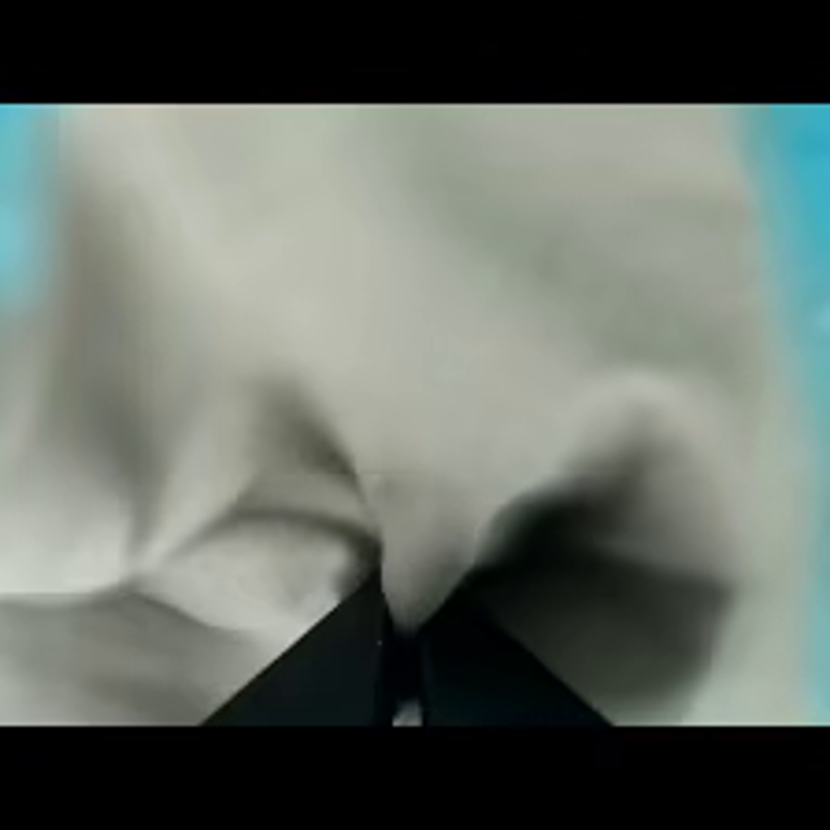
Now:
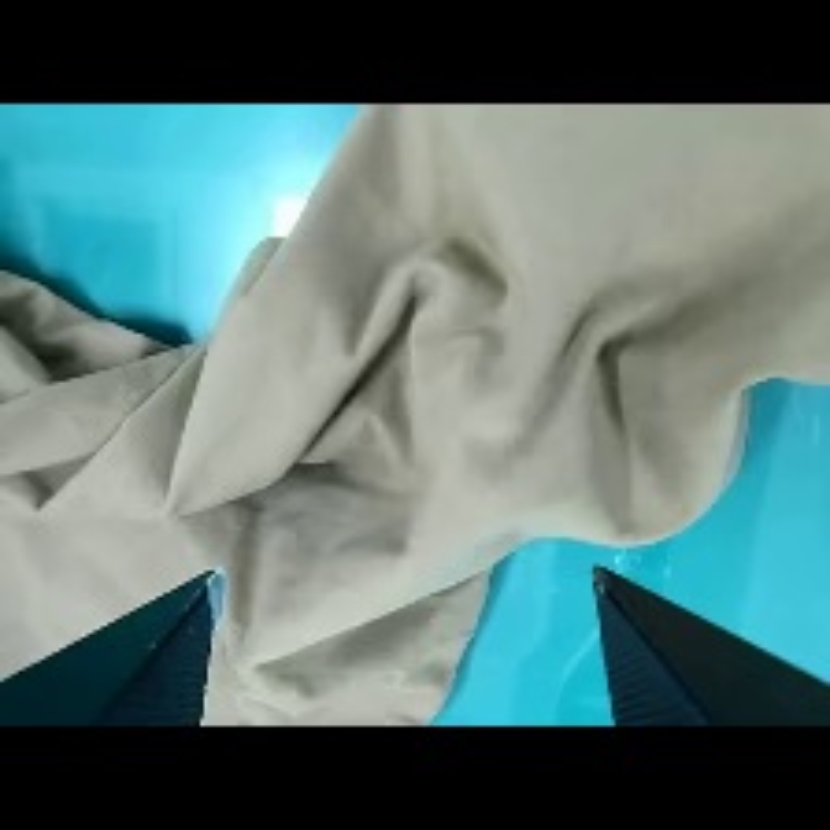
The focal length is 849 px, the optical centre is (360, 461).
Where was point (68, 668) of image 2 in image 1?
on the gripper
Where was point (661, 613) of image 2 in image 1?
on the gripper
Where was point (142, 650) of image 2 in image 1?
on the gripper
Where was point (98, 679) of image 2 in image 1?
on the gripper
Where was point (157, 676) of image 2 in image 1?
on the gripper
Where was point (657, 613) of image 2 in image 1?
on the gripper
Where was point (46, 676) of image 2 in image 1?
on the gripper
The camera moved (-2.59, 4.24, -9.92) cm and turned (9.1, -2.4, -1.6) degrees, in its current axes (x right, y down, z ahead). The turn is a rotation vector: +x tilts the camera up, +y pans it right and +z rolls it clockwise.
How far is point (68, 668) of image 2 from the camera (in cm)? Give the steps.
Match in image 1: it moves with the camera, so can't triangulate
Estimated depth ≈ 11.9 cm
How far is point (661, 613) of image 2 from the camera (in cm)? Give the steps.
Match in image 1: it moves with the camera, so can't triangulate
Estimated depth ≈ 14.1 cm
